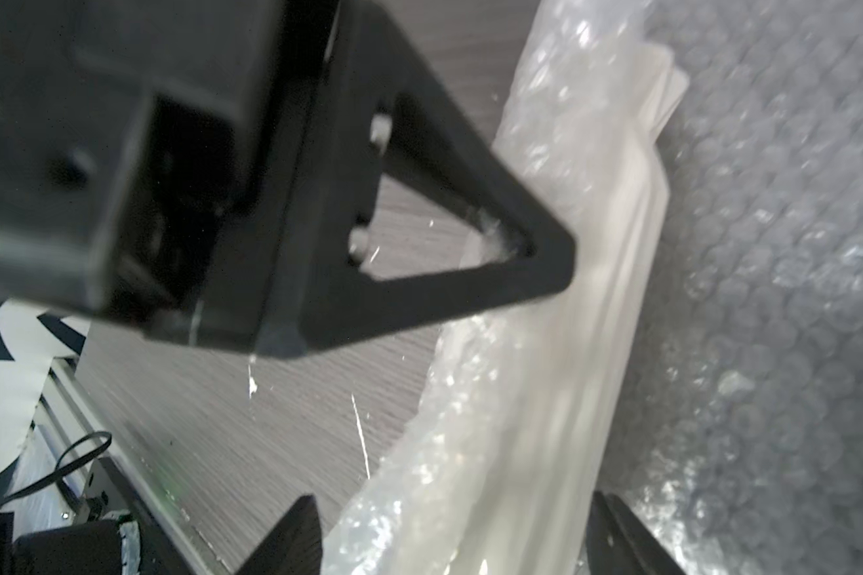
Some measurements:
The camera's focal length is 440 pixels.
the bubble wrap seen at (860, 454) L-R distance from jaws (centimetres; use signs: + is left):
-11.3
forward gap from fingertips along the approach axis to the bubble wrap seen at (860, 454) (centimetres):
2.9
